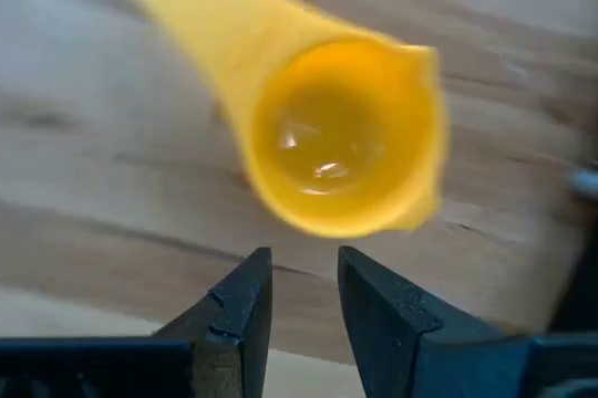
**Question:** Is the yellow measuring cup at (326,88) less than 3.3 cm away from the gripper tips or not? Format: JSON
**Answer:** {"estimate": false}

